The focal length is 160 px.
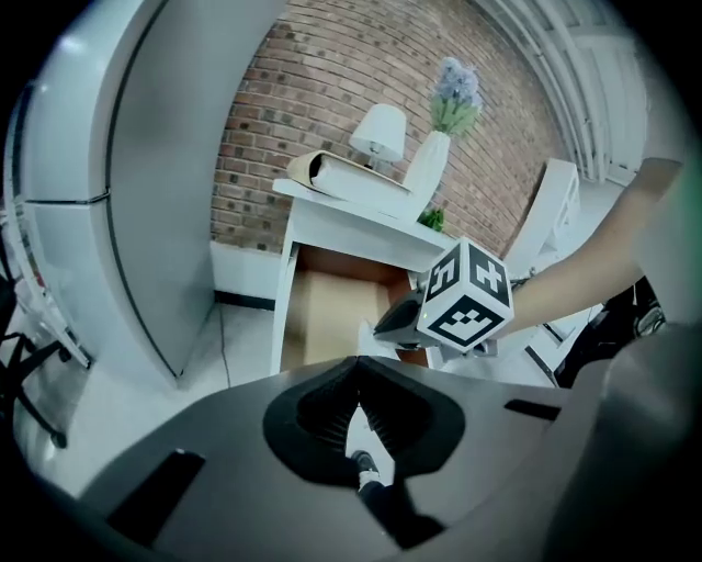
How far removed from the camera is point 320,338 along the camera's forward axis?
0.34 meters

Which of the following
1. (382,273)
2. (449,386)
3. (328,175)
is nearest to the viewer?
(449,386)

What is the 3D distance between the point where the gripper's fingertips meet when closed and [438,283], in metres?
0.10

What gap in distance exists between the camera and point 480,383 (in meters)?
0.06

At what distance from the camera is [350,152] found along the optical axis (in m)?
0.63

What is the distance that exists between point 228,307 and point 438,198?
53.77 inches

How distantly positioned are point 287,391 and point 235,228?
0.88 metres

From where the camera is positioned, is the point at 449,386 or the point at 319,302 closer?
the point at 449,386

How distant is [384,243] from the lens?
11.73 inches

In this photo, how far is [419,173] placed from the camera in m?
0.30

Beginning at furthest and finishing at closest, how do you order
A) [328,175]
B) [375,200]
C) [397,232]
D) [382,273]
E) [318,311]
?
[382,273]
[318,311]
[397,232]
[375,200]
[328,175]

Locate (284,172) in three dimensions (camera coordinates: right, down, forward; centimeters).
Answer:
(-29.9, -46.3, 61.8)

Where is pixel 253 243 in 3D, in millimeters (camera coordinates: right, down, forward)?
(-500, -181, 750)

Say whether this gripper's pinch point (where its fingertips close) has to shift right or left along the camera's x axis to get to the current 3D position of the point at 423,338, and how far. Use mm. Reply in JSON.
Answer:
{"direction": "right", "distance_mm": 75}

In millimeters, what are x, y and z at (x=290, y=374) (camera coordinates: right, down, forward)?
(-34, 51, 78)

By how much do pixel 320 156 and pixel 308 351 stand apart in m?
0.33

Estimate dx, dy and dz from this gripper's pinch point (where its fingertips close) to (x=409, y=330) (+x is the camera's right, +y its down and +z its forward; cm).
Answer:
(6.6, 1.5, 9.5)

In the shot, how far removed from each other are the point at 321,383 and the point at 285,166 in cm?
80.5

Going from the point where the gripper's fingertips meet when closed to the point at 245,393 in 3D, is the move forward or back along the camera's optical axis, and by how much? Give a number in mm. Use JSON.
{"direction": "back", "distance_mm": 53}

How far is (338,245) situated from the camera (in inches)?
11.41

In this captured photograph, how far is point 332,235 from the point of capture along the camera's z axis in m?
0.28

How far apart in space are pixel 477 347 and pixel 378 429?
0.579 feet

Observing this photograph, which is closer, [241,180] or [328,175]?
[328,175]

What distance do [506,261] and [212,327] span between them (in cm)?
226.8

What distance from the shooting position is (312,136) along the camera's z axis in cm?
56.1

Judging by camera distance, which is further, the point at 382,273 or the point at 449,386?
the point at 382,273

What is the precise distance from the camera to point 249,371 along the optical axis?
60.6cm
